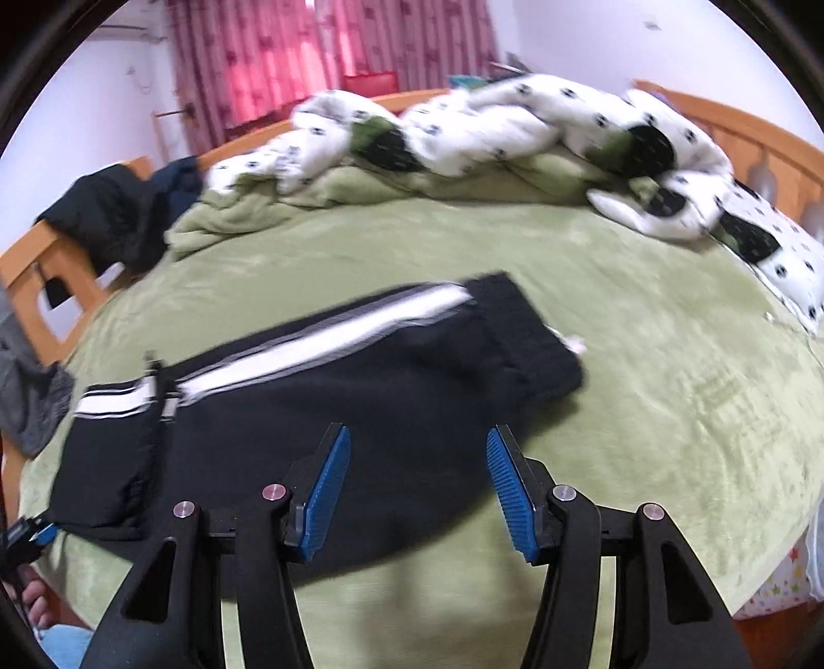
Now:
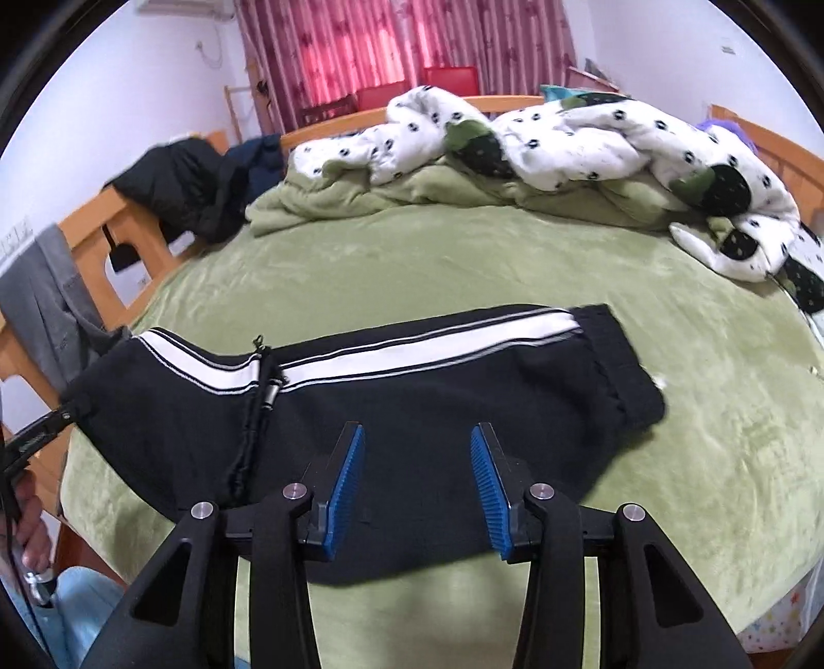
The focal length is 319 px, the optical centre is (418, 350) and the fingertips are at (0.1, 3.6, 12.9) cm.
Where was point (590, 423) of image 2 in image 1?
[488, 401]
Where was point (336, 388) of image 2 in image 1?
[230, 396]
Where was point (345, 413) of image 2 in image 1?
[240, 419]
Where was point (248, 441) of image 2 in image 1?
[148, 456]
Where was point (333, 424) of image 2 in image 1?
[225, 432]
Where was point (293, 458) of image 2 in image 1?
[193, 469]
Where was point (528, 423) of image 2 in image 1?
[417, 410]
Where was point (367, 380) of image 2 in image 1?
[258, 383]
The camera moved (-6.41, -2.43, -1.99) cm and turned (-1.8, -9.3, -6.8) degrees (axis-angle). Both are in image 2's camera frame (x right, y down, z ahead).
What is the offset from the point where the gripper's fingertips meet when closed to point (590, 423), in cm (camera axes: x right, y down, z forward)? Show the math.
Same point in image 1: (488, 401)
Lens distortion: too large to triangulate
Depth by eye ~ 23.7 cm
Right of the camera ~ 14.6 cm
Down from the camera ~ 6.2 cm
Offset = (right, down, depth) - fingertips = (14.6, 6.2, 23.7) - (0.1, 3.6, 12.9) = (14.5, 2.6, 10.8) cm
Would closing now pinch that exact spot? no
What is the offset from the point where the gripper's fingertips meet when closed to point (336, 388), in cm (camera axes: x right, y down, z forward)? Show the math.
Same point in image 1: (230, 396)
Lens distortion: too large to triangulate
Depth by eye ~ 33.2 cm
Right of the camera ~ -8.9 cm
Down from the camera ~ 4.1 cm
Offset = (right, down, depth) - fingertips = (-8.9, 4.1, 33.2) - (0.1, 3.6, 12.9) = (-9.0, 0.5, 20.3) cm
Would closing now pinch that exact spot? no
